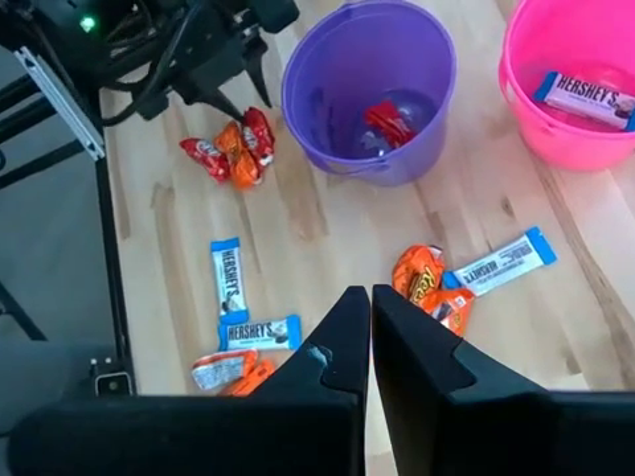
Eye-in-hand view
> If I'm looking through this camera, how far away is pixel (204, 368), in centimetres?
45.6
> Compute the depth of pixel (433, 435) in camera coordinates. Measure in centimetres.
6.2
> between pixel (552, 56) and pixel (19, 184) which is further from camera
pixel (19, 184)
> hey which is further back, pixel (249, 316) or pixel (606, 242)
pixel (249, 316)
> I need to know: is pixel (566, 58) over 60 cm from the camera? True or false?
False.
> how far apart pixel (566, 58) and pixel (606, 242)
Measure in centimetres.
17.2
